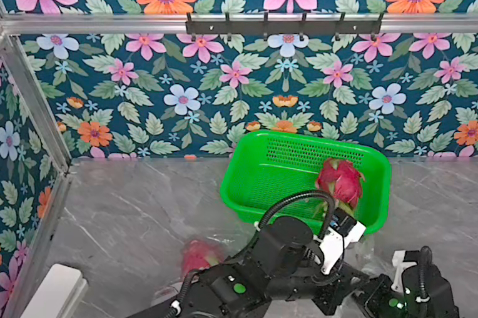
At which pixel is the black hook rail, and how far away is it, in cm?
(302, 27), 93.2 cm
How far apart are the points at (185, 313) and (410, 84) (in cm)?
82.1
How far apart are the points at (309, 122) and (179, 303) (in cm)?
75.2
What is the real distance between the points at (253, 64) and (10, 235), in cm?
67.4
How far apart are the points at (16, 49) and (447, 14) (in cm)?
91.6
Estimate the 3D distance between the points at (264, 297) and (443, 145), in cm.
83.9
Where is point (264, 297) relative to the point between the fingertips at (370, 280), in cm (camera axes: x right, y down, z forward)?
-16.8, -0.1, -12.8
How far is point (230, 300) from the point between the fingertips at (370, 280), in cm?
26.7
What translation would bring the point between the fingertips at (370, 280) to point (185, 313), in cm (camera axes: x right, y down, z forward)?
-26.0, 0.4, -20.1
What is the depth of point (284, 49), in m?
1.010
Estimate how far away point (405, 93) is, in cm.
110.5
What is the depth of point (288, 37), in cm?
98.7
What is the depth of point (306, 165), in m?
1.188
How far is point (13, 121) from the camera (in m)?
1.044
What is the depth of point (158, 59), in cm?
102.9
